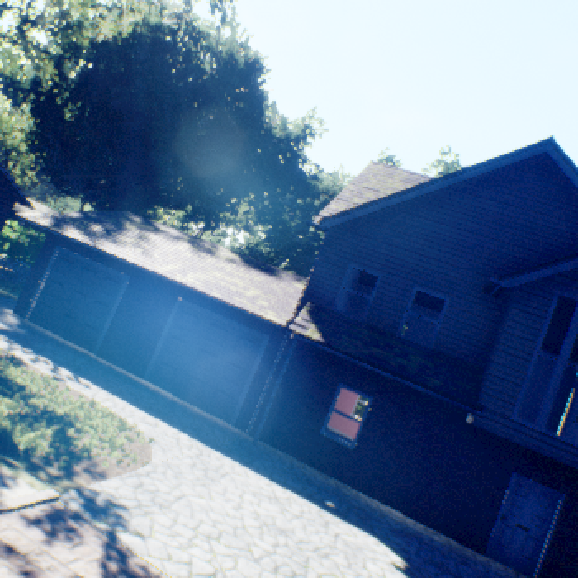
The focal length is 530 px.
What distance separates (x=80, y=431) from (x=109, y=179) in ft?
123

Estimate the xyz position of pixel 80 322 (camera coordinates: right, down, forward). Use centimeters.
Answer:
(-761, 120, 1840)

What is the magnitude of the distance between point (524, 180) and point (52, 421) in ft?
46.9

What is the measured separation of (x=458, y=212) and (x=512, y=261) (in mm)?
2053

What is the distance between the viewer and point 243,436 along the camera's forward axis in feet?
52.4

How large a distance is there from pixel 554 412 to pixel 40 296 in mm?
21633

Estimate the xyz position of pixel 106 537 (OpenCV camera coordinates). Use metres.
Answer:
(-2.35, 3.13, 6.69)

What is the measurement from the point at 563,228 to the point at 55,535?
15.0m

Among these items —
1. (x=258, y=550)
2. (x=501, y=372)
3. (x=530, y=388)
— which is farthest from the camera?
(x=530, y=388)

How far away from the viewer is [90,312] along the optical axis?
18394 millimetres

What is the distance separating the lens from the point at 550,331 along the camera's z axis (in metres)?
24.3

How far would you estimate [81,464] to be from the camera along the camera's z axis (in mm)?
8490

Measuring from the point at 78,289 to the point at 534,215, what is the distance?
1507cm

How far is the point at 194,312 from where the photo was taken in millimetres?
17651

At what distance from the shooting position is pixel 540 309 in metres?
14.6

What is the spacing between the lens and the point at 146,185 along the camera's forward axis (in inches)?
1779

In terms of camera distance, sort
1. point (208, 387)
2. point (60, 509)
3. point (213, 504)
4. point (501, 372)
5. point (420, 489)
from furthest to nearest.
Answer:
point (208, 387)
point (420, 489)
point (501, 372)
point (213, 504)
point (60, 509)

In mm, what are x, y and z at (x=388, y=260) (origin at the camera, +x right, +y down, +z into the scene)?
(2932, -949, 16685)

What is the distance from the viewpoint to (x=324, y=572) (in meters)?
8.97

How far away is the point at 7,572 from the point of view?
5042 millimetres

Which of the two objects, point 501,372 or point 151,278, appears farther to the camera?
point 151,278

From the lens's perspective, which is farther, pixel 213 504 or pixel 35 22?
pixel 35 22
